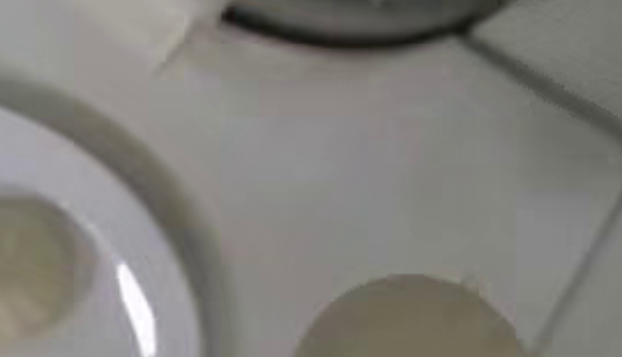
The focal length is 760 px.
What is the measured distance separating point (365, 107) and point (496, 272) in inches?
6.47

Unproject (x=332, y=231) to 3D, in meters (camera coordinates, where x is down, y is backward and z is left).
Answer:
(0.038, -0.537, -0.017)

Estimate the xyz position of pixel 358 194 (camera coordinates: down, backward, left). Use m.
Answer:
(0.012, -0.542, -0.035)

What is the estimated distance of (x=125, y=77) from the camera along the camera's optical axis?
500 mm

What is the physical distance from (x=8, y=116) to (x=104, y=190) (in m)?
0.07

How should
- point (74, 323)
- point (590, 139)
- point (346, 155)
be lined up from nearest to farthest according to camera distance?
point (74, 323) < point (346, 155) < point (590, 139)

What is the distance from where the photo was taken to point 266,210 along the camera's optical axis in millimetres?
524

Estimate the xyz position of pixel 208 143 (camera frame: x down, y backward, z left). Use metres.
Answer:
(-0.022, -0.513, 0.067)

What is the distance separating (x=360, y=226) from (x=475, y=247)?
3.76 inches

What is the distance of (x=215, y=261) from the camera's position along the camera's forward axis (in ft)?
1.69

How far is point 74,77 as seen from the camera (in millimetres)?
491

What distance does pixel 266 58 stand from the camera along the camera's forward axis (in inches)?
20.71

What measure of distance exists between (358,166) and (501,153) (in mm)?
118

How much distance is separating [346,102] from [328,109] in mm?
15

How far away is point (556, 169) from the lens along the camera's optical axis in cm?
59.0

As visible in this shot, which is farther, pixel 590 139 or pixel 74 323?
pixel 590 139

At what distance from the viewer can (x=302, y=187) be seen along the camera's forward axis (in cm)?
53.1

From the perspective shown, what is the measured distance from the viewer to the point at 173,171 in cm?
50.7

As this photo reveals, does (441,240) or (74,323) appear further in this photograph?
(441,240)

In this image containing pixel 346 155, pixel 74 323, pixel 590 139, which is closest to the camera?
pixel 74 323

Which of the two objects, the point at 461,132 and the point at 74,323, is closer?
the point at 74,323

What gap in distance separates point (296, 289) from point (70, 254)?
15.0cm

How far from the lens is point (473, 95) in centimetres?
57.0
